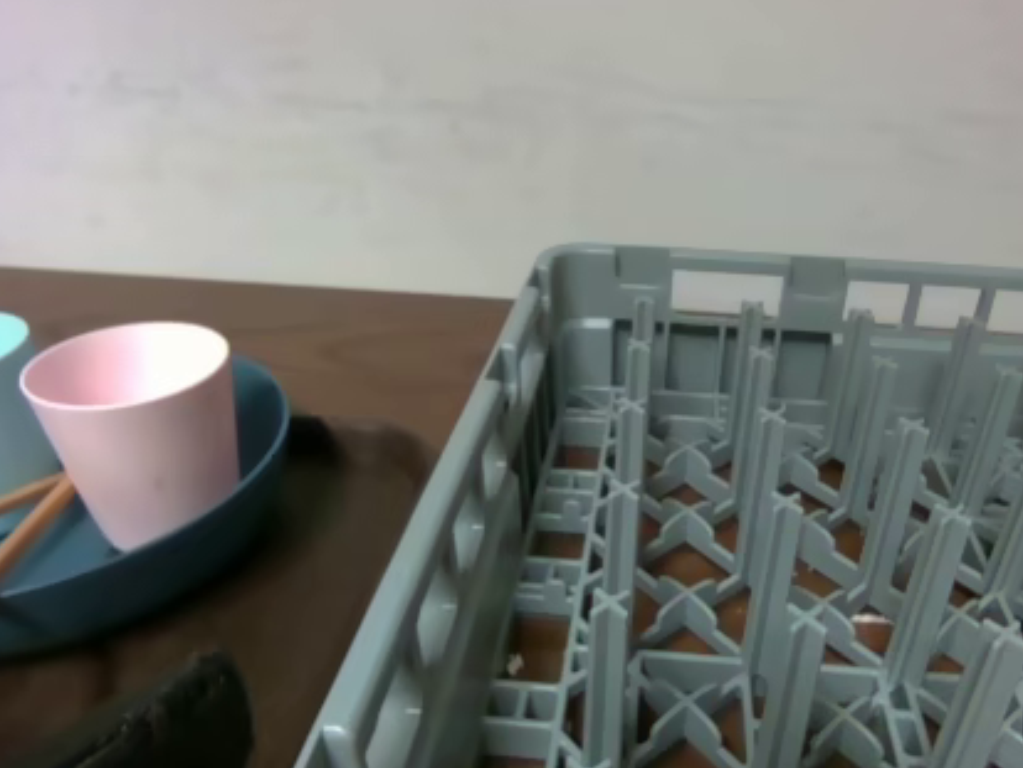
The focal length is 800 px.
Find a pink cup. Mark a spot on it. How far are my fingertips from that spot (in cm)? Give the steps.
Where the fingertips would meet: at (618, 715), depth ≈ 9.5 cm
Pink cup: at (142, 374), depth ≈ 34.9 cm
Forward = object depth - fingertip depth = 34.9 - 9.5 = 25.4 cm
Right of the fingertips ≈ -20.9 cm
Down from the fingertips ≈ -5.5 cm
Total distance = √(forward² + right² + down²) = √(25.4² + (-20.9)² + (-5.5)²) = 33.3 cm
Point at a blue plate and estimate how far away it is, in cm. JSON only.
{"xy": [80, 586], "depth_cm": 27.9}
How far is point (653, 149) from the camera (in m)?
0.559
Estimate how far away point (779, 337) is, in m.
0.449
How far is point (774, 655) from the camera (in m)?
0.288
